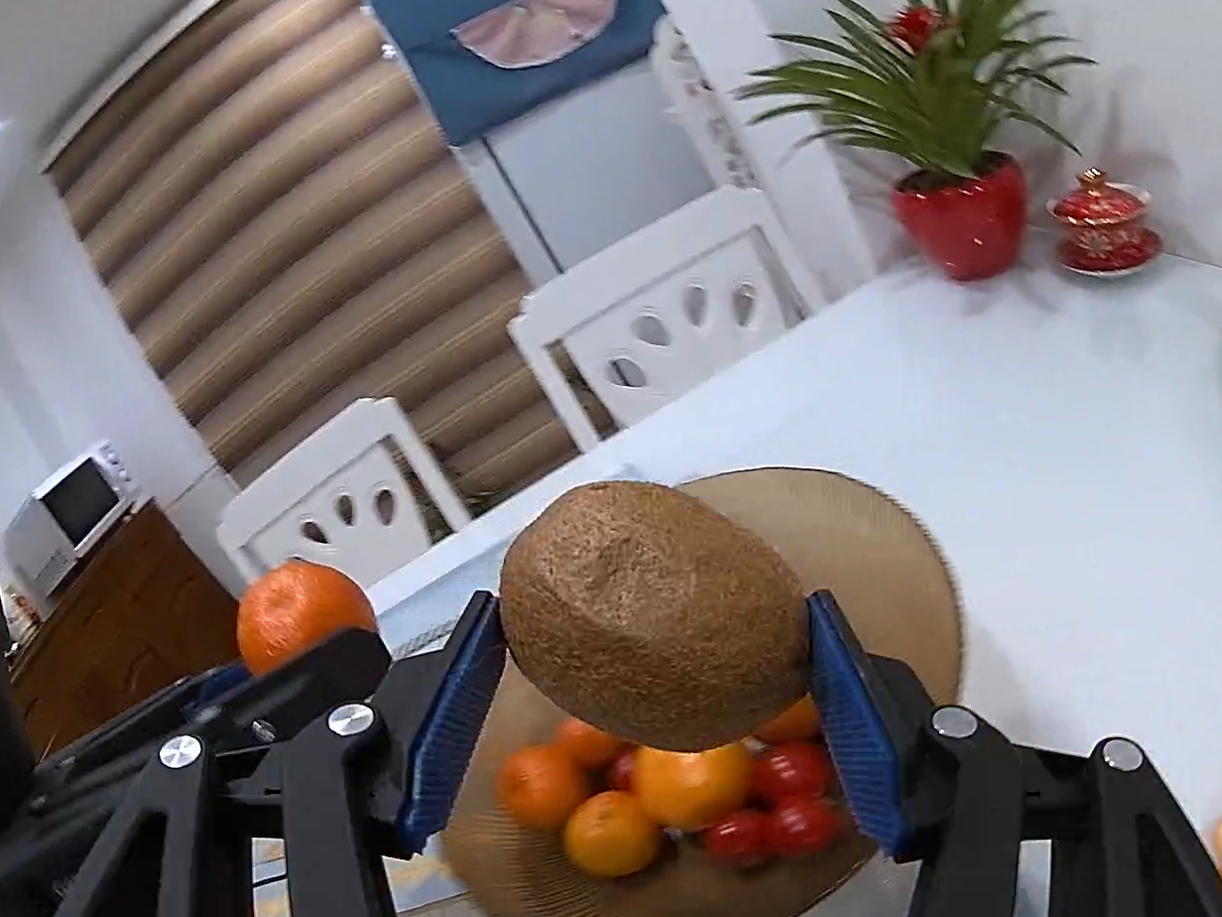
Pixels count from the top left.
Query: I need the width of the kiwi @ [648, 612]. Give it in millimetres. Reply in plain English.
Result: Width-wise, the kiwi @ [648, 612] comes in at 61 millimetres.
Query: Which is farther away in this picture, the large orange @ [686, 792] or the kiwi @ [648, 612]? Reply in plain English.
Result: Between the large orange @ [686, 792] and the kiwi @ [648, 612], the one lying at greater depth is the large orange.
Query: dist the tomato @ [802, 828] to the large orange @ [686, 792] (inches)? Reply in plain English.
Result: Measured in 3D, the distance from the tomato @ [802, 828] to the large orange @ [686, 792] is 2.1 inches.
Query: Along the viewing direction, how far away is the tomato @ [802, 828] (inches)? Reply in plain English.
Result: The tomato @ [802, 828] sits 7.8 inches from the camera.
